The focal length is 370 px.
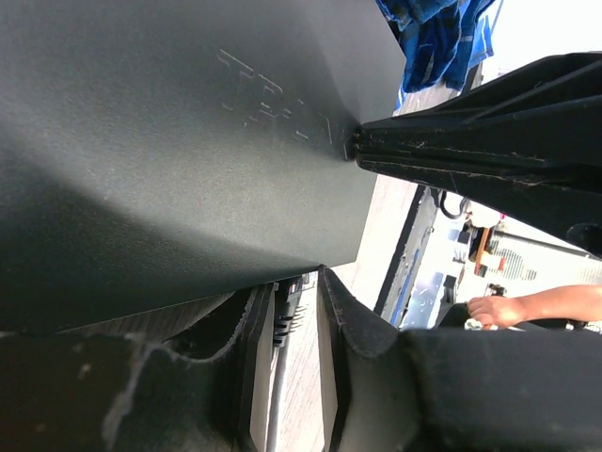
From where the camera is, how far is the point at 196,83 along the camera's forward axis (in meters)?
0.071

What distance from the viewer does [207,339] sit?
0.076m

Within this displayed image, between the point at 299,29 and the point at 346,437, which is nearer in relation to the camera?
the point at 346,437

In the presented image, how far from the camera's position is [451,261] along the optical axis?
91.3cm

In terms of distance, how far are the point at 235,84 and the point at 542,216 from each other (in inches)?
3.57

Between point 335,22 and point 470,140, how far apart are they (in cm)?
5.4

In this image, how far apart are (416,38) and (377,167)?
0.376ft

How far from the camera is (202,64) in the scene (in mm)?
71

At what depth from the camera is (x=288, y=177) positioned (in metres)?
0.109

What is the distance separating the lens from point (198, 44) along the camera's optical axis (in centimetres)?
6.9

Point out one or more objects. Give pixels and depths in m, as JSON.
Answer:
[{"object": "dark plug", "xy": [284, 319], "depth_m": 0.131}]

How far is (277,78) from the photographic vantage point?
0.093 metres

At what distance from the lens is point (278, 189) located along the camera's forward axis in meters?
0.107

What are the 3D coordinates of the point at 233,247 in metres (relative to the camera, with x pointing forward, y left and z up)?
(0.096, 0.018, -0.005)

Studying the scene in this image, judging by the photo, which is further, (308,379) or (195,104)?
(308,379)

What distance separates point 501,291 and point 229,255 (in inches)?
45.24

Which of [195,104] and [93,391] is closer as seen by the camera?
[93,391]

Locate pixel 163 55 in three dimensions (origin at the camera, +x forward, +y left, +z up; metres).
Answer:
(0.063, 0.024, 0.030)
